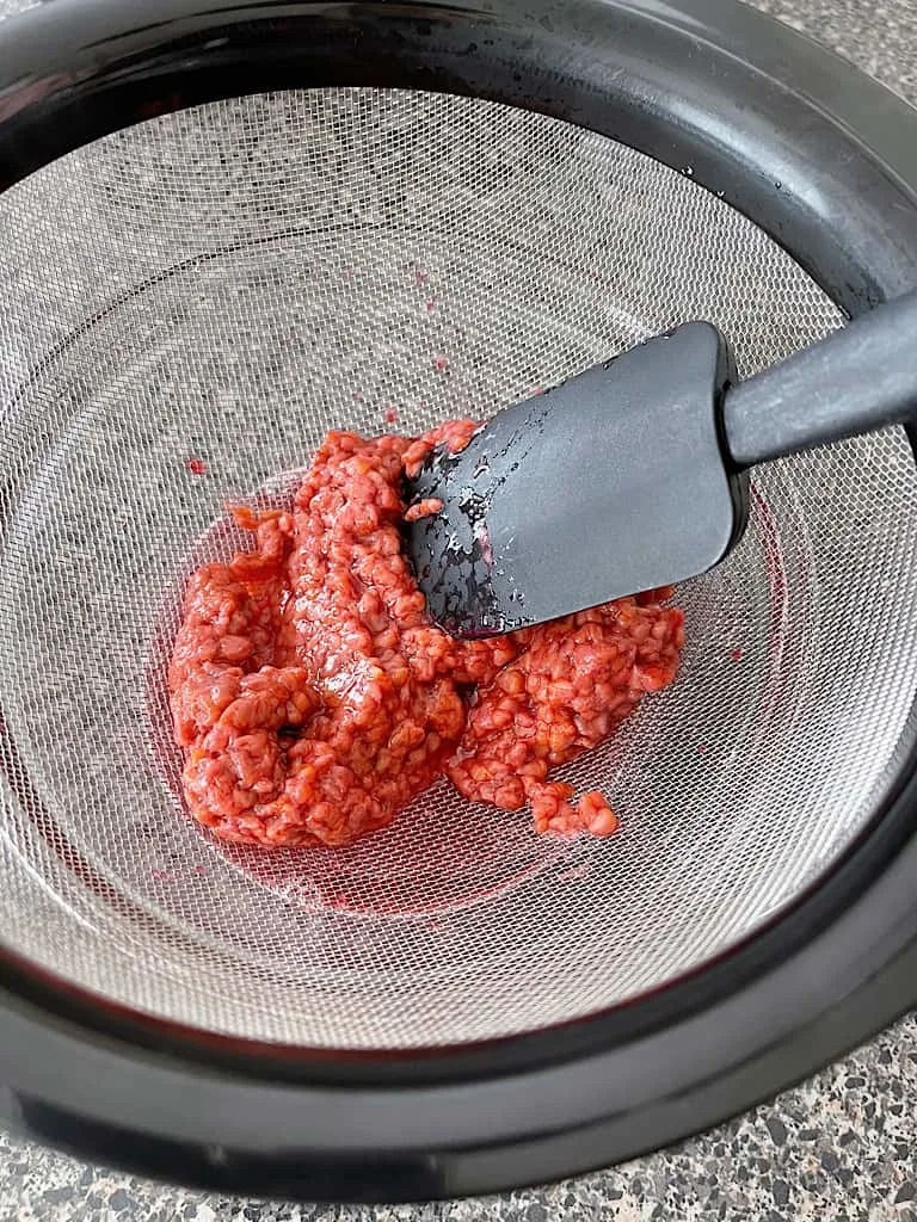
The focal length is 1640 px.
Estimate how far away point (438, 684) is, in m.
0.374
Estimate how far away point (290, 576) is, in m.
0.397
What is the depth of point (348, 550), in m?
0.380
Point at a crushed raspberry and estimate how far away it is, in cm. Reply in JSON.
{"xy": [386, 677], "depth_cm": 36.4}
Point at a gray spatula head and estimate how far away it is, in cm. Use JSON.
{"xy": [582, 492], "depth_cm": 32.9}
